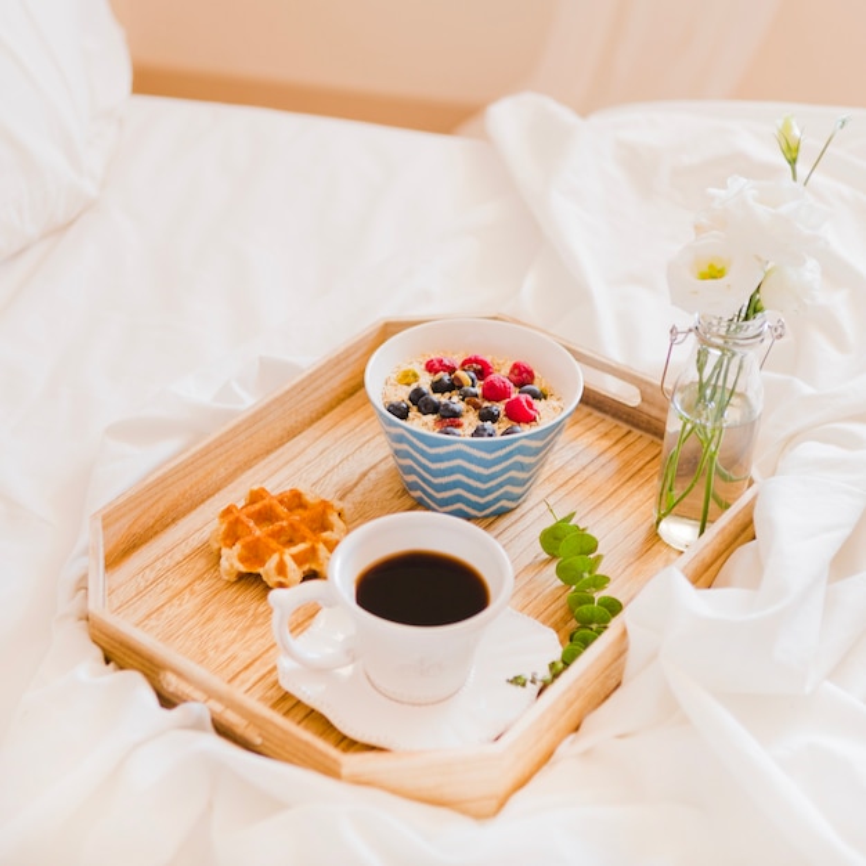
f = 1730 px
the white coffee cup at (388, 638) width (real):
100 mm
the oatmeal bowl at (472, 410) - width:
125 mm
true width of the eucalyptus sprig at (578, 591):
32 mm
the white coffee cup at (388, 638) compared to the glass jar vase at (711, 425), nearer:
the white coffee cup
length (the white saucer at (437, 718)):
144 mm
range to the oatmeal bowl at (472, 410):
1063 mm
